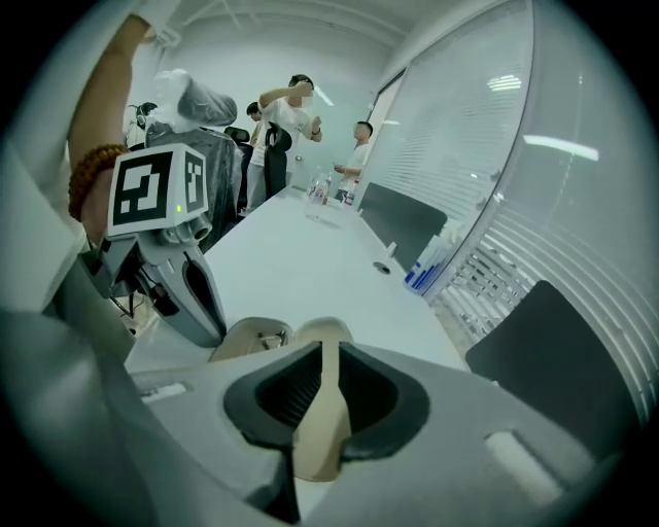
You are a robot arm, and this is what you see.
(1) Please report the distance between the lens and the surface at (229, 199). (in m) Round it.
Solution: Roughly 0.70 metres
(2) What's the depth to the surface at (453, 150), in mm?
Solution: Roughly 422 millimetres
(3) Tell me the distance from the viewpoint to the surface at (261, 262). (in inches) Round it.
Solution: Roughly 13 inches
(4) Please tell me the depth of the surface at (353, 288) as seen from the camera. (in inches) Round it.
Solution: Roughly 15 inches
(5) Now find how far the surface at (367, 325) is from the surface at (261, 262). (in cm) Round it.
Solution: Roughly 26 centimetres
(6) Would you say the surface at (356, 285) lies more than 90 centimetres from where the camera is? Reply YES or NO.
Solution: NO
